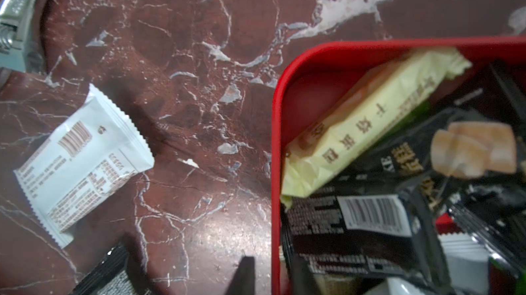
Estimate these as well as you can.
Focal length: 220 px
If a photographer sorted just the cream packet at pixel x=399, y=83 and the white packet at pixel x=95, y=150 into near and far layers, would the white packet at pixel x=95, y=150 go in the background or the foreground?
the background
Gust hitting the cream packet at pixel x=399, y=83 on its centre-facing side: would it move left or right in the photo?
right
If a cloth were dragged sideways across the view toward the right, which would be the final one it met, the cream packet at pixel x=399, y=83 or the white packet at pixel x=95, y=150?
the cream packet
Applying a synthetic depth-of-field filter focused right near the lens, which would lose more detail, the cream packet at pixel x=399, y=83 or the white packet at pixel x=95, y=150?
the white packet
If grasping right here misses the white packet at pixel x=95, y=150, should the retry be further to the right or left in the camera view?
left
